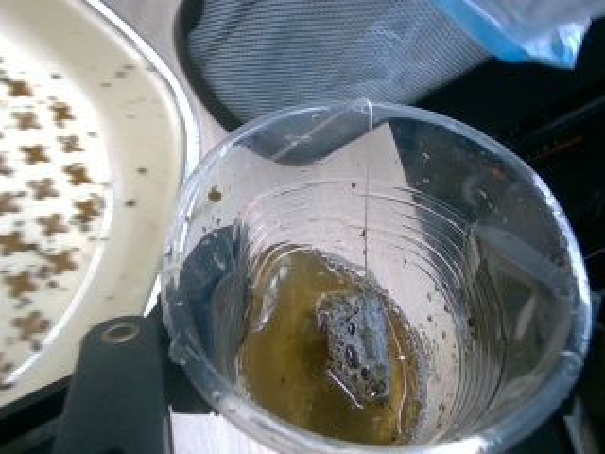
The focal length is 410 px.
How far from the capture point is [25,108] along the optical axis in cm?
12.9

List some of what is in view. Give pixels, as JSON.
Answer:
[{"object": "clear cup", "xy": [373, 284]}]

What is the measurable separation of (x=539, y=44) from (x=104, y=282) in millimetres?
279

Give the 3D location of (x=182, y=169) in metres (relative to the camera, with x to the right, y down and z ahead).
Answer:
(-0.037, -0.018, 0.130)

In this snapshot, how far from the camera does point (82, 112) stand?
140 millimetres

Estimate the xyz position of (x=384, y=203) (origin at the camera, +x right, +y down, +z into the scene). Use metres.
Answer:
(0.025, -0.007, 0.124)

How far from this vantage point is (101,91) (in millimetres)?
139

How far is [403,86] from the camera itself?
0.975 ft

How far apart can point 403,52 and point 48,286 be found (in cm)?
24.5

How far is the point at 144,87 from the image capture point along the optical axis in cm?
13.7

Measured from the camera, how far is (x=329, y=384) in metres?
0.112

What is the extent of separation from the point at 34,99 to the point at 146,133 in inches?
1.37

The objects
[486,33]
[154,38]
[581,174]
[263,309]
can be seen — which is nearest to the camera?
[263,309]

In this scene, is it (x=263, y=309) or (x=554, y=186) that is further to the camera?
(x=554, y=186)

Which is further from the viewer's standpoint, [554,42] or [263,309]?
[554,42]

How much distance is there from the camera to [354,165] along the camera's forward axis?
11.2cm

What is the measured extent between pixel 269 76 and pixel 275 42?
26mm

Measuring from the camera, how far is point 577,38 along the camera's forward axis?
0.288 meters
